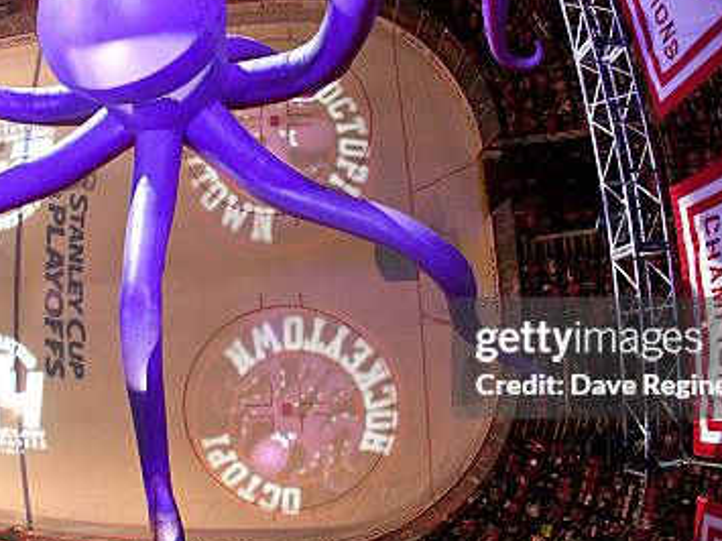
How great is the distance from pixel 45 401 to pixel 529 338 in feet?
12.1

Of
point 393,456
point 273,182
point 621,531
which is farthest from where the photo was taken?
point 621,531

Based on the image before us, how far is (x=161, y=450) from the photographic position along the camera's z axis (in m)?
4.57

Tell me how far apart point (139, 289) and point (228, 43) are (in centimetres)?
179

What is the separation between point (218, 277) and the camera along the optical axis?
6076 millimetres

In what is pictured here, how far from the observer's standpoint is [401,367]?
6.04 meters

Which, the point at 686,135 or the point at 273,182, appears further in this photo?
the point at 686,135

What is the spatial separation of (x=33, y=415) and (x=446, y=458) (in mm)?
3113

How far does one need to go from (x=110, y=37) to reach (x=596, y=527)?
5.58 meters

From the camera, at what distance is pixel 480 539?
23.4 feet

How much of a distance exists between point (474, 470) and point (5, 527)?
12.5 ft

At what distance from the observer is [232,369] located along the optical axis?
19.6 ft

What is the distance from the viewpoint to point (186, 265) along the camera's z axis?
6.11 meters

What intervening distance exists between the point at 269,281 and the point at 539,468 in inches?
114

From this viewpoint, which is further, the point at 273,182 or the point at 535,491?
the point at 535,491

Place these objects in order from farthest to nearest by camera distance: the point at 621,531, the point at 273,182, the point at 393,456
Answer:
the point at 621,531 → the point at 393,456 → the point at 273,182

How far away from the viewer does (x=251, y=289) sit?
19.8ft

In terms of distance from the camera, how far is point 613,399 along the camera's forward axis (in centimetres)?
673

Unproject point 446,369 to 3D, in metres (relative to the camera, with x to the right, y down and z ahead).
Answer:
(0.61, 0.70, 6.12)

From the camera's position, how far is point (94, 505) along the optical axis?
6.56 meters

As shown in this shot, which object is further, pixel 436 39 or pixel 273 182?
pixel 436 39

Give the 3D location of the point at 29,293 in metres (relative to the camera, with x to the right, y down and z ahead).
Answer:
(-2.51, 0.17, 6.32)

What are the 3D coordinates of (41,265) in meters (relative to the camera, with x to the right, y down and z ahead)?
(-2.43, -0.04, 6.35)
